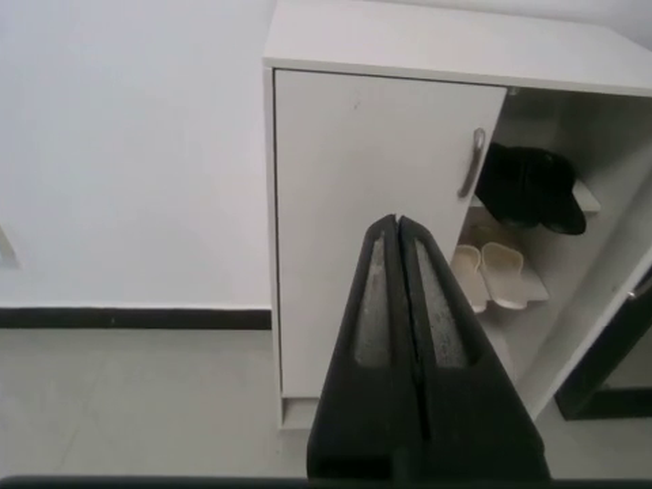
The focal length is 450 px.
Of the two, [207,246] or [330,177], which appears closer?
[330,177]

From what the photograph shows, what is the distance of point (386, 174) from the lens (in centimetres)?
53.2

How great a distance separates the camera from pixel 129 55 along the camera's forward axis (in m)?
0.733

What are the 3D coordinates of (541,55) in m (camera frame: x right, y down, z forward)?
(0.267, -0.235, 0.529)

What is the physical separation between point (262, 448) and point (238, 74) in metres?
0.749

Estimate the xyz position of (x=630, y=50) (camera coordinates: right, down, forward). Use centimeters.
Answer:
(43.7, -27.8, 59.9)

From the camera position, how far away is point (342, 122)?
48.4 centimetres

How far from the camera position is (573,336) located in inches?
29.66

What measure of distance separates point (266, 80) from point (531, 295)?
24.98 inches

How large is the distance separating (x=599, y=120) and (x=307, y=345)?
1.992 feet

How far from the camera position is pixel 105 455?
3.074 ft

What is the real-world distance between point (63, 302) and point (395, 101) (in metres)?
0.975

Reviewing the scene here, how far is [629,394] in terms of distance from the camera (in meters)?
0.965

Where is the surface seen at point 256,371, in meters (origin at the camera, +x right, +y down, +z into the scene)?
(-0.166, 0.306, 1.081)

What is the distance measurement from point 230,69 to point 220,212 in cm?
29.6

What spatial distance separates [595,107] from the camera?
702 mm

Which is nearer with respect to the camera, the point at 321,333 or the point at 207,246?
the point at 321,333

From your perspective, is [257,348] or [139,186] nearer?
[139,186]

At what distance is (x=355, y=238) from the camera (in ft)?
1.944

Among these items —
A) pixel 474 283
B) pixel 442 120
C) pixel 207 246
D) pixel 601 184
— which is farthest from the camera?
pixel 207 246

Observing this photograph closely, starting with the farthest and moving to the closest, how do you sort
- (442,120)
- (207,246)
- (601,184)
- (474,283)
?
1. (207,246)
2. (474,283)
3. (601,184)
4. (442,120)

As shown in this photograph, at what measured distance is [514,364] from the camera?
931 millimetres

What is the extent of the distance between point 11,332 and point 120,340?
0.262m
